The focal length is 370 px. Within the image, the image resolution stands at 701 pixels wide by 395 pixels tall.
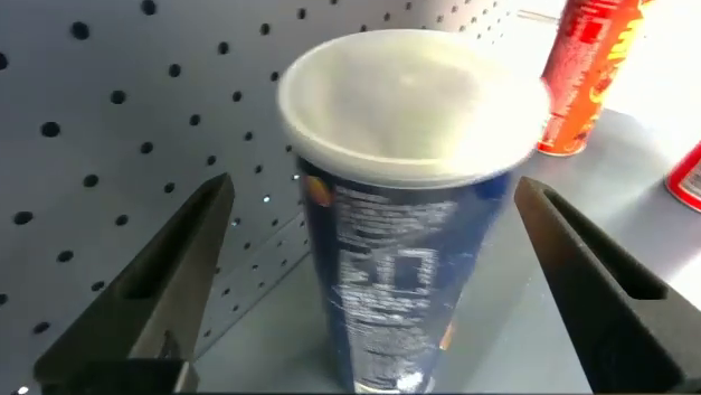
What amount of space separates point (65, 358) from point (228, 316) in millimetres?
190

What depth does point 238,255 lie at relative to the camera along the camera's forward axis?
22.5 centimetres

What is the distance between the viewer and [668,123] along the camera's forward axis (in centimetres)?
40.6

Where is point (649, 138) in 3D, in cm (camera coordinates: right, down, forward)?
(31.7, -6.3, 38.8)

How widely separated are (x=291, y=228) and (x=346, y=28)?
13.5 cm

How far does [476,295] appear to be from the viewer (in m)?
0.267

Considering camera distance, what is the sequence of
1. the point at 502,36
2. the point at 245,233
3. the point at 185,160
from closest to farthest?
the point at 185,160 → the point at 245,233 → the point at 502,36

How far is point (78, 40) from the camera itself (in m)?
0.122

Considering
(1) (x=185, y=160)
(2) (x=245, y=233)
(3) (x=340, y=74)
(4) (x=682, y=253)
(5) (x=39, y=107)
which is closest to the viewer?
(3) (x=340, y=74)

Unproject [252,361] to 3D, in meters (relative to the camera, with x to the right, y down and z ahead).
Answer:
(-0.065, 0.109, 0.238)

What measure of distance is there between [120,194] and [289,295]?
0.147 m

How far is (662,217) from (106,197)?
402 mm

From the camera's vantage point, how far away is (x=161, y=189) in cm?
16.6

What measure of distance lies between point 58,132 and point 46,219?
34mm

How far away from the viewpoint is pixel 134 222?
6.38 inches

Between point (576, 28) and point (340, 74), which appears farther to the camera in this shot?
point (576, 28)

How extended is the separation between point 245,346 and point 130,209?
0.430 ft

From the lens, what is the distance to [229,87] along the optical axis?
0.173 m

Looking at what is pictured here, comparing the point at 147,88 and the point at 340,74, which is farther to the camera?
the point at 147,88

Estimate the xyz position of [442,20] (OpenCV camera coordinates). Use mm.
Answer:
(77, -148, 309)

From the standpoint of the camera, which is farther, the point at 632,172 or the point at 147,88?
the point at 632,172

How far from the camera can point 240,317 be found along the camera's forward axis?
0.256 m

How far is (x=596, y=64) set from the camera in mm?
298
